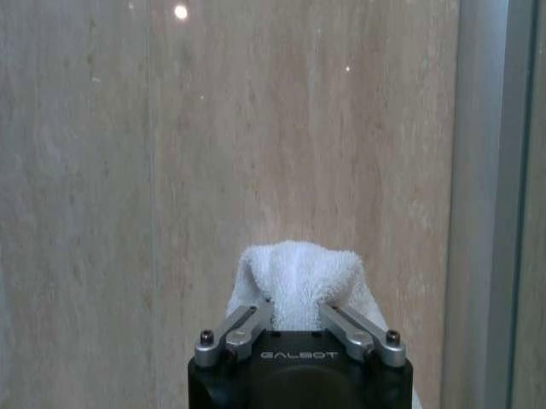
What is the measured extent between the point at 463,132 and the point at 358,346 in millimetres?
177

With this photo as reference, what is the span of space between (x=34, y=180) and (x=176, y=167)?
3.66 inches

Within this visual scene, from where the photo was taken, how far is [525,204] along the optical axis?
0.673 feet

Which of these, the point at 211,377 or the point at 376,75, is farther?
the point at 376,75

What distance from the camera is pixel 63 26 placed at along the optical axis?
18.3 centimetres

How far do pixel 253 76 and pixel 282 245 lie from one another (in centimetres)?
9.7

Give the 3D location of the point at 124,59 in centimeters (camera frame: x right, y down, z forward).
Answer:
(-10.5, -7.8, 19.1)

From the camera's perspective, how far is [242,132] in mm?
208

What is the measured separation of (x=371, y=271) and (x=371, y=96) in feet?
0.354

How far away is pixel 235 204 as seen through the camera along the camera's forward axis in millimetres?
210

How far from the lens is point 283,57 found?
8.21 inches

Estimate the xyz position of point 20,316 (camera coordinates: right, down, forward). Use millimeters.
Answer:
(-178, 56, 191)

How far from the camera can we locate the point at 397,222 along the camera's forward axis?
0.769ft

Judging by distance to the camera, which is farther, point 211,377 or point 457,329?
point 457,329

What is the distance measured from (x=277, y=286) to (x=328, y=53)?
0.457 ft

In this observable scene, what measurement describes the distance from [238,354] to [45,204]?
6.44 inches

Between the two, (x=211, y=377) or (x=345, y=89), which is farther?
(x=345, y=89)

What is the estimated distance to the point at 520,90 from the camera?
0.652 ft

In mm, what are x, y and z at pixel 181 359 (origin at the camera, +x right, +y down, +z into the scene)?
(-73, 86, 211)

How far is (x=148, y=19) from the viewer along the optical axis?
19.1 cm

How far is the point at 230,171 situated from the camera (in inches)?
8.20
